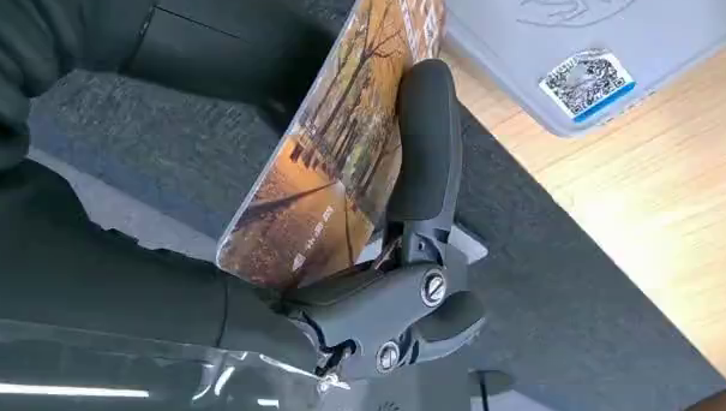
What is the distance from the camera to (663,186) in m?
0.239

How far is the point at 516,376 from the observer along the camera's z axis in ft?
7.433

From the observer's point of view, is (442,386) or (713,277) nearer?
(713,277)

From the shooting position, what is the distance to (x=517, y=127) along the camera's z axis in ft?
0.695

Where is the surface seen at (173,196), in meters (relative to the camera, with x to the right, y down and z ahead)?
(-0.482, -0.025, 1.345)

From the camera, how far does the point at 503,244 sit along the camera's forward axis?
59.59 inches

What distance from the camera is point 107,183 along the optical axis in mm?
1300

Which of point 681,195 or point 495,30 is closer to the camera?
point 495,30

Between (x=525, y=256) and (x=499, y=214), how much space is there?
23.3 cm

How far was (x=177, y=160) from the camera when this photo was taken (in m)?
1.243

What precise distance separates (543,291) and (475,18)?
1.706m

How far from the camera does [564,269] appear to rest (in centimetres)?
161.5

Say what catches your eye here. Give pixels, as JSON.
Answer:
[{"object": "orange picture card", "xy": [349, 131]}]

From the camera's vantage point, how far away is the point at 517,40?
0.148m

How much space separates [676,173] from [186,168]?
3.871 feet

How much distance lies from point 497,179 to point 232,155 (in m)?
0.652

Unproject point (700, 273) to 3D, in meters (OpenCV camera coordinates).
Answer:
(0.196, 0.040, 0.295)
